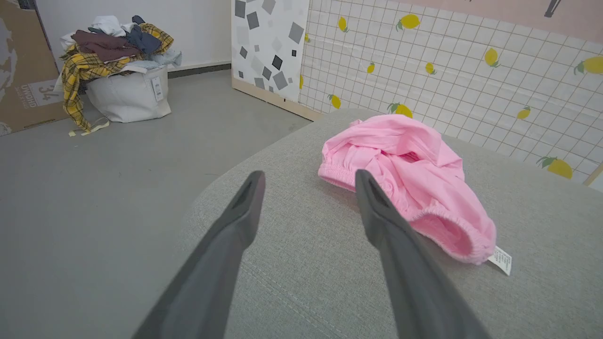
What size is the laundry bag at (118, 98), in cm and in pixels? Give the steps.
Physical size ≈ 33.7 cm
Edge pixels: (92, 103), (167, 91)
Size in the image = √((167 - 92)² + (103 - 91)²) = 76 px
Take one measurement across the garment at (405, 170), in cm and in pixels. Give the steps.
Physical size ≈ 18.4 cm
Edge pixels: (342, 132), (493, 223)
Size in the image = √((493 - 342)² + (223 - 132)²) = 176 px
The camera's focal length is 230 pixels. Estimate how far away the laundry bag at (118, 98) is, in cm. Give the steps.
Distance from the camera = focal length · physical size / size in the image = 230 · 33.7 / 76 = 102.0 cm
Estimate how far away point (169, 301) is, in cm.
5.3
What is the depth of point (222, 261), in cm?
6.6
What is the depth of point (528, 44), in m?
0.696
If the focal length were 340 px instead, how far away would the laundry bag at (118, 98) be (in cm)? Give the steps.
Distance from the camera = focal length · physical size / size in the image = 340 · 33.7 / 76 = 150.8 cm
